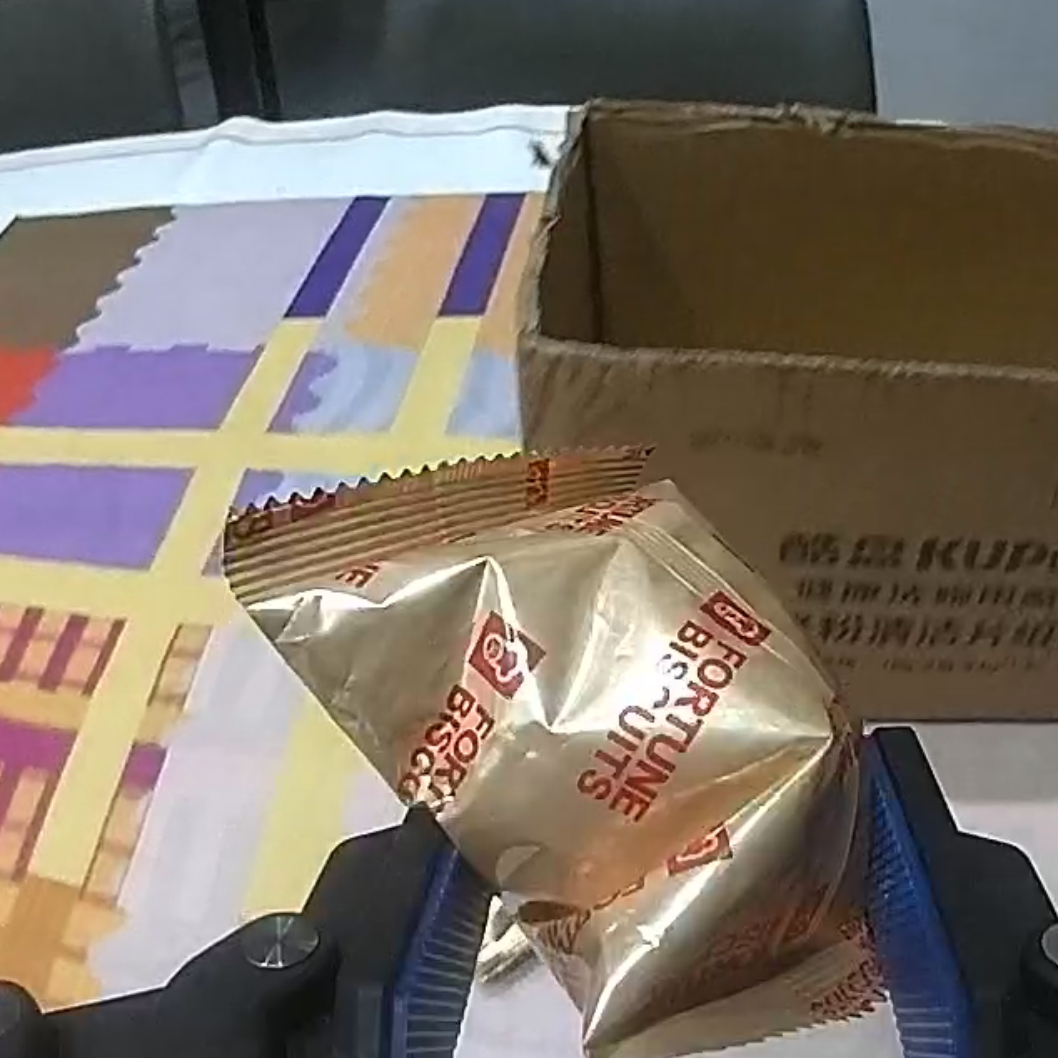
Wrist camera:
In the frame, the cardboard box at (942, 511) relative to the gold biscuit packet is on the right.
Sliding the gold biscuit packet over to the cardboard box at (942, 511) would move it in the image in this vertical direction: up.
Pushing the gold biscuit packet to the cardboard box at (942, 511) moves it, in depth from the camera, farther
